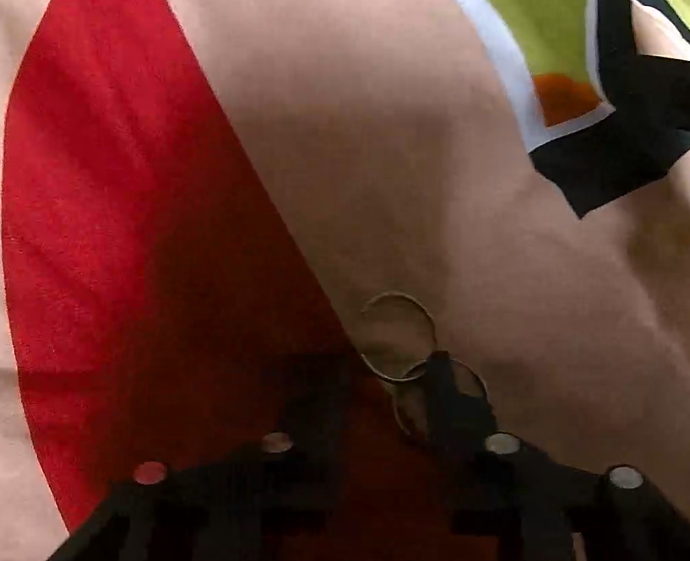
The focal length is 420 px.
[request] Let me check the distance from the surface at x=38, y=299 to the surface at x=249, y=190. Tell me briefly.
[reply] ~2.7 inches
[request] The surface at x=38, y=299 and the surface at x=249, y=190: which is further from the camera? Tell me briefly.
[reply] The farther one is the surface at x=249, y=190.
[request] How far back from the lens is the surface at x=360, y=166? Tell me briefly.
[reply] Somewhere near 5.0 inches.
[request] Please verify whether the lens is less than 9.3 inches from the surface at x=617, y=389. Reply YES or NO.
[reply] YES
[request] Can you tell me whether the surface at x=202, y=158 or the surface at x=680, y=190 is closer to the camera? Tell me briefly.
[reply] Pretty sure it's the surface at x=202, y=158.
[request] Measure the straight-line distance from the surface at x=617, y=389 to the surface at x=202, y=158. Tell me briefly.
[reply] Around 6.0 inches, point to point.
